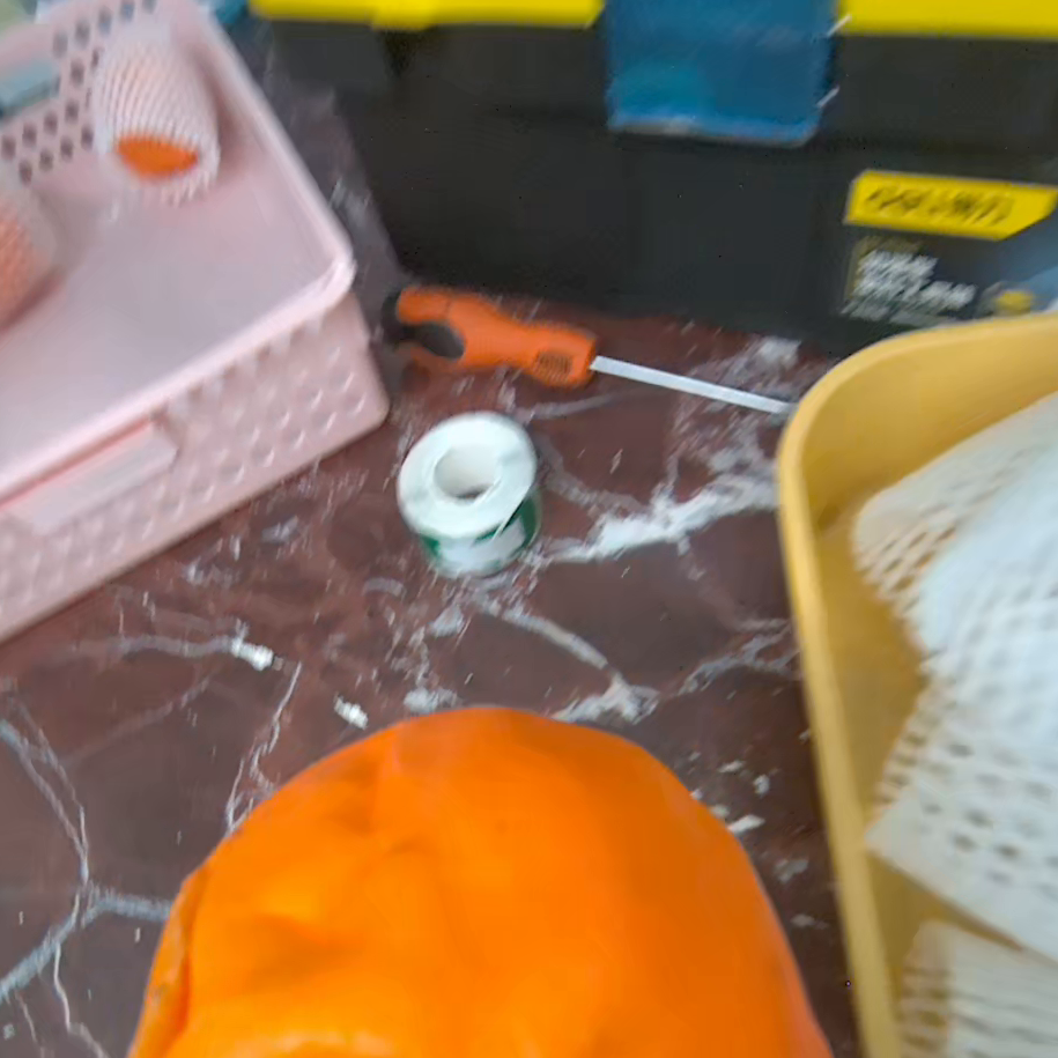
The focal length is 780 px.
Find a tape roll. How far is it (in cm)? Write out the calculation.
Location: (471, 467)
Opposite edges: (463, 415), (472, 575)
Apparent span = sqrt((472 - 463)^2 + (575 - 415)^2) = 160 px
True span ≈ 6.1 cm
Depth = focal length * true span / apparent span = 780 * 6.1 / 160 = 29.7 cm
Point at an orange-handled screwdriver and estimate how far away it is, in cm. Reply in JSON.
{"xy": [448, 323], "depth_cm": 34.2}
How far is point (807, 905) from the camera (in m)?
0.235
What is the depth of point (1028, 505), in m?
0.169
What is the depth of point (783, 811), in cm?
24.9
